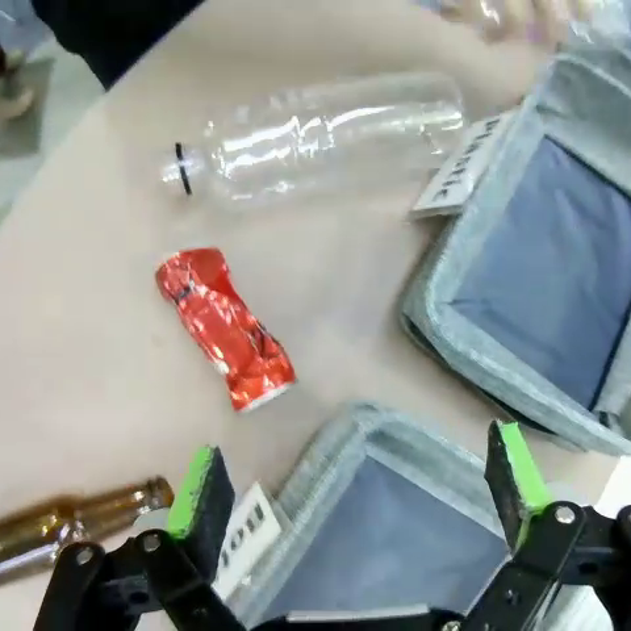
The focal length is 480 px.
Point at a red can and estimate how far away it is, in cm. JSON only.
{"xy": [225, 329], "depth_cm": 32.3}
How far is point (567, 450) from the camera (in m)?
0.390
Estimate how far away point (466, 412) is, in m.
0.380
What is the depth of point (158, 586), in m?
0.089
